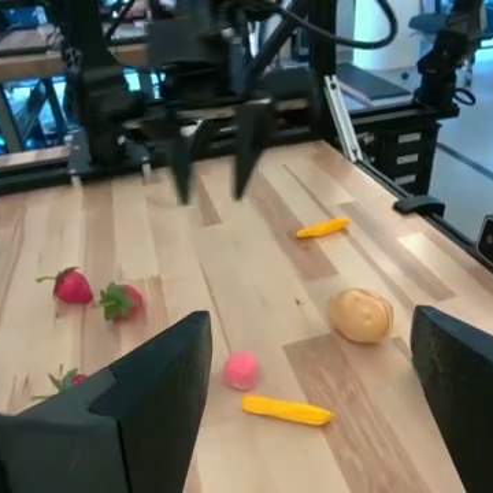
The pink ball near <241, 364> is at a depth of 13.4in.
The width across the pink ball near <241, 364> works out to 1.1in.
